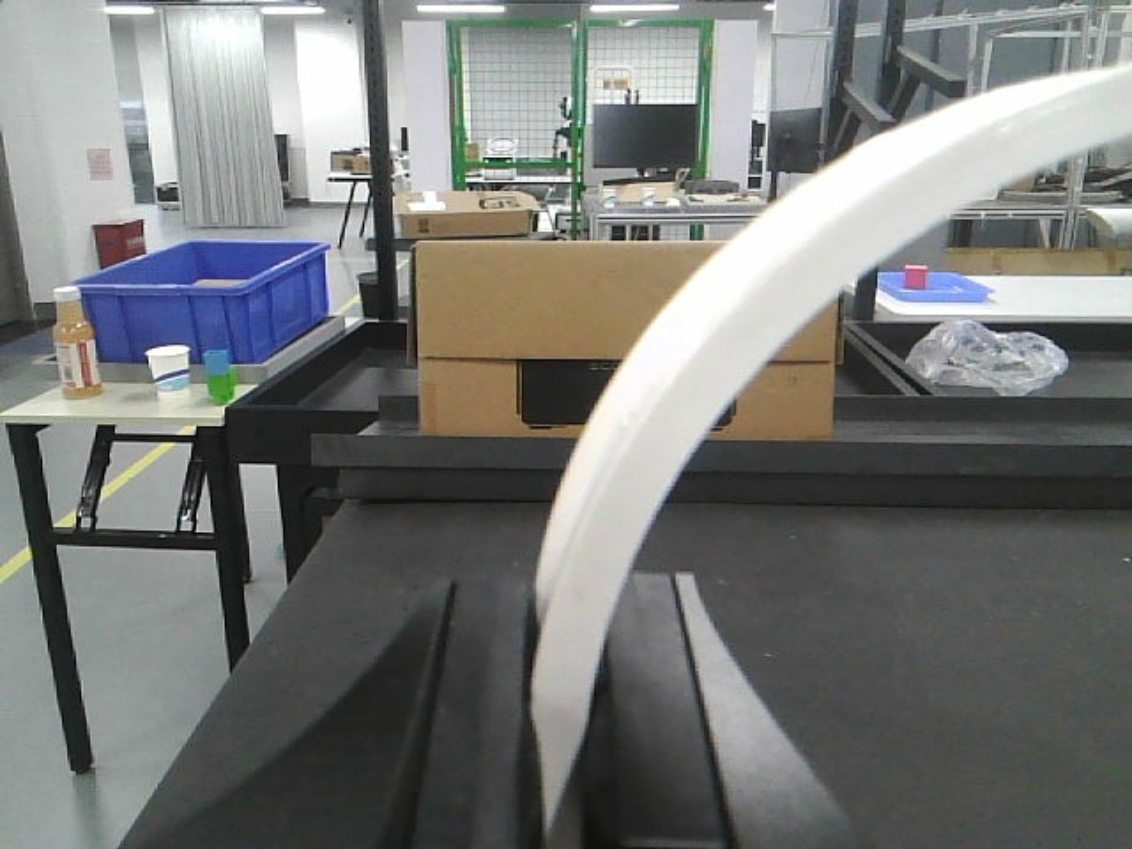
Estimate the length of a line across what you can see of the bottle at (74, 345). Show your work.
Physical span ~ 17.8 cm
Opposite edges: (66, 288), (83, 398)
Span in the image = sqrt((83 - 66)**2 + (398 - 288)**2) = 111 px
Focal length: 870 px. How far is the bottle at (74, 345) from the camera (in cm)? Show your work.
Distance = focal length * physical span / span in the image = 870 * 17.8 / 111 = 139.5 cm
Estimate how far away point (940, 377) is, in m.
1.62
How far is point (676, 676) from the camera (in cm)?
8.6
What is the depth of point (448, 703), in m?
0.08
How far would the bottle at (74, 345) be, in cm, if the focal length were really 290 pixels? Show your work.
Distance = focal length * physical span / span in the image = 290 * 17.8 / 111 = 46.5 cm
